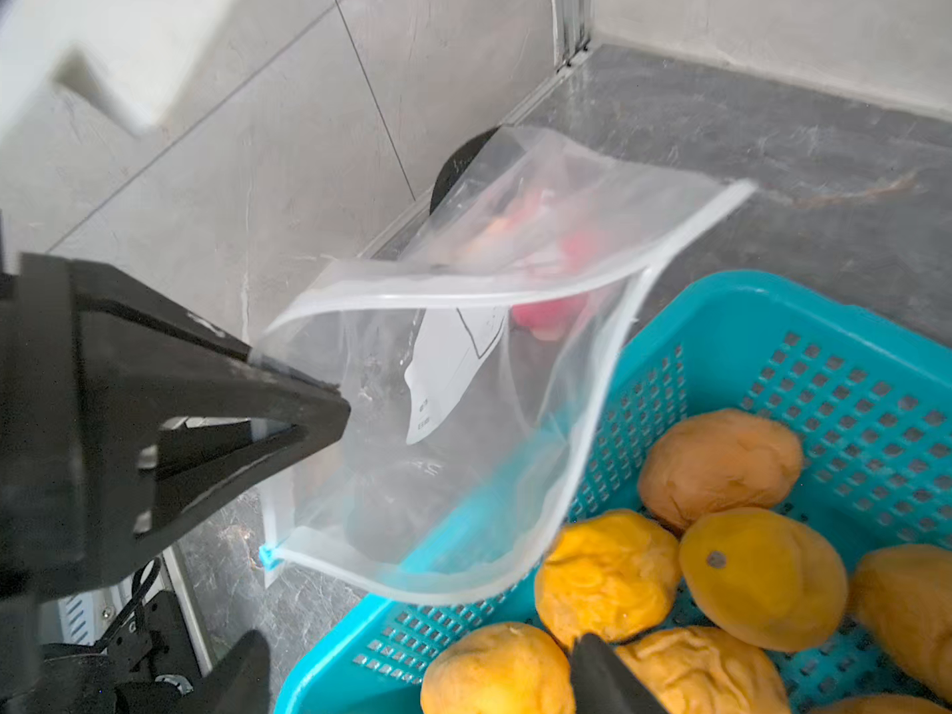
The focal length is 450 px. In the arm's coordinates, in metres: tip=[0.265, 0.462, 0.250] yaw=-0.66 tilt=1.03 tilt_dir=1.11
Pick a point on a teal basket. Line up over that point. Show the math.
Teal basket: at (949, 457)
Spot straight below the gripper: (534, 670)
Error right in the image ~ 0.201 m
Error up in the image ~ 0.079 m
Image right, in the arm's axes = (cos(yaw), sin(yaw)) = (cos(-0.66), sin(-0.66)) = (0.790, -0.613)
Image up, in the arm's axes = (-sin(yaw), cos(yaw)) = (0.613, 0.790)
Move = error right * image right + error up * image up = 0.201 * (0.790, -0.613) + 0.079 * (0.613, 0.790) = (0.207, -0.061) m
New position = tip + move = (0.265, 0.462) + (0.207, -0.061) = (0.472, 0.401) m
Distance to move = sqrt(0.207**2 + (-0.061)**2) = 0.216 m
Lined up to begin with (within 0.02 m)? 0.216 >= 0.02, so no
